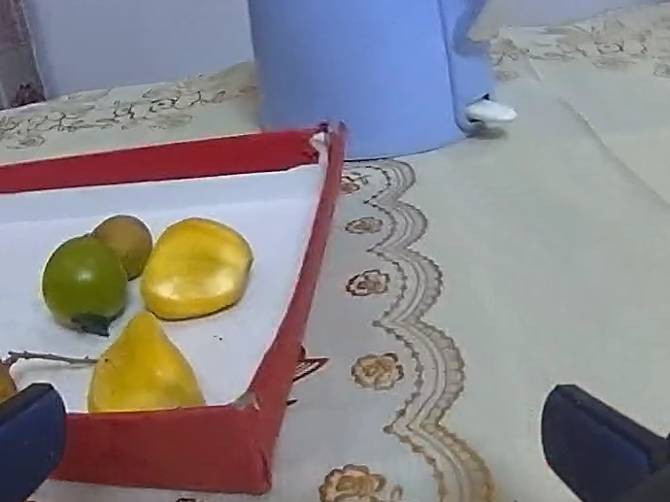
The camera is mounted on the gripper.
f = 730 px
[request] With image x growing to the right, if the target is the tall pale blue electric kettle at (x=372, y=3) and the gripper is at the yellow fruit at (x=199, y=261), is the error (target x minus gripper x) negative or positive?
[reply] positive
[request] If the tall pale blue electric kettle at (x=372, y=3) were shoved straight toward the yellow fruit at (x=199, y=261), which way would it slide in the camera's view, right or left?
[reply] left
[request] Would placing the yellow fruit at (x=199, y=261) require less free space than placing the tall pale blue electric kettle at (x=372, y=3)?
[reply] yes
